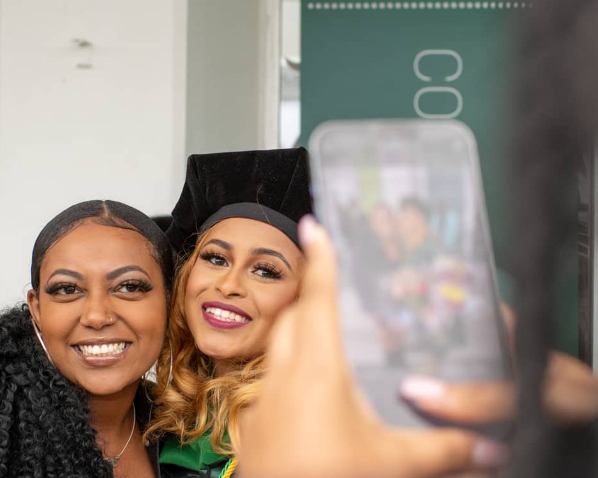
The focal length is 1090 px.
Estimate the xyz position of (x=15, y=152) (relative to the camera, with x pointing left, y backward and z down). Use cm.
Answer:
(81, -311, -25)

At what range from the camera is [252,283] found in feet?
7.93

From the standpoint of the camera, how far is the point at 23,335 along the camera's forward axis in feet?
7.01

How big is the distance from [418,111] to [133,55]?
1.10 meters

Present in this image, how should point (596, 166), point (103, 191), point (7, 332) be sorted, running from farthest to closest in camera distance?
1. point (103, 191)
2. point (7, 332)
3. point (596, 166)

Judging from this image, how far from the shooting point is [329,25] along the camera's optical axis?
3.81 meters

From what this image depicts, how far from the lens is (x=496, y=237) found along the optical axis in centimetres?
329

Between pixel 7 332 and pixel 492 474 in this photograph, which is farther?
pixel 7 332

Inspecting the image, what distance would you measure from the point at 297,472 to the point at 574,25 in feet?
0.75

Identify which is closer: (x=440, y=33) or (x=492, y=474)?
(x=492, y=474)

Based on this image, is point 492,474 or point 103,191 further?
point 103,191

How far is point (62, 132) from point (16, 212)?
0.26 m

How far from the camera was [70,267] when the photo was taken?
2154 mm

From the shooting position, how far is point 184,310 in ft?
8.10

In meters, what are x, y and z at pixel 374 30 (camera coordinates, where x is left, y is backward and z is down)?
(-0.26, -3.79, -0.71)

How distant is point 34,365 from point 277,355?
1.62 m

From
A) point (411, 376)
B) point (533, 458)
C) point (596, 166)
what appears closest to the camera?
point (533, 458)

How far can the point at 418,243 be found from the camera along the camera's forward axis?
84cm

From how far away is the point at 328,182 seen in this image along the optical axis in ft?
3.20

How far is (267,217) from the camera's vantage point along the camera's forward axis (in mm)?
2497

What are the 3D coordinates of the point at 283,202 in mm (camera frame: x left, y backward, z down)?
(36, -2521, -82)

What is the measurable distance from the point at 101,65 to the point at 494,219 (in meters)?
1.27

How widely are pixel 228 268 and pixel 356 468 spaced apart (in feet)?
6.43
